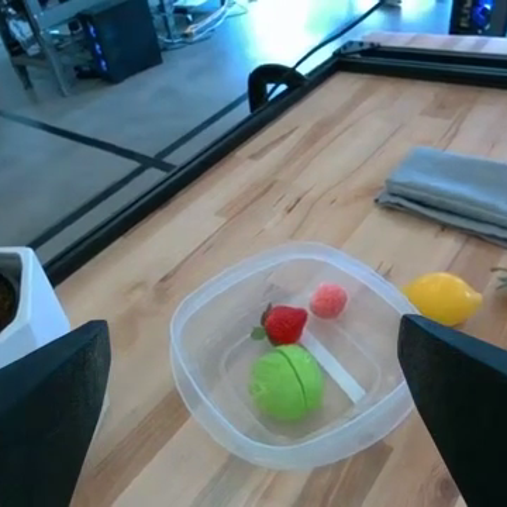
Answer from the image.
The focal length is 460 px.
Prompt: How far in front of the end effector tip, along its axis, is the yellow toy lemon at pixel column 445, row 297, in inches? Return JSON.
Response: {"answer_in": 8.7}

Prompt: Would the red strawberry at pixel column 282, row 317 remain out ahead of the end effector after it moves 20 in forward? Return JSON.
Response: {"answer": false}

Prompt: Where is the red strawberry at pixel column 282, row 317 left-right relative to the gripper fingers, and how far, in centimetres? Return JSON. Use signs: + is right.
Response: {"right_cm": 4.7}

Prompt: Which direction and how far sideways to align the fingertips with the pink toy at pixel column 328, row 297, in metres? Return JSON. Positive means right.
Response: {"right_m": 0.089}

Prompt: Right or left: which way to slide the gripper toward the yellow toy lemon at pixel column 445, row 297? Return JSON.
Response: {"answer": "right"}

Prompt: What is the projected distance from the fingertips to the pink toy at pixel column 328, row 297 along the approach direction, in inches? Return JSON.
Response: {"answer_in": 10.0}

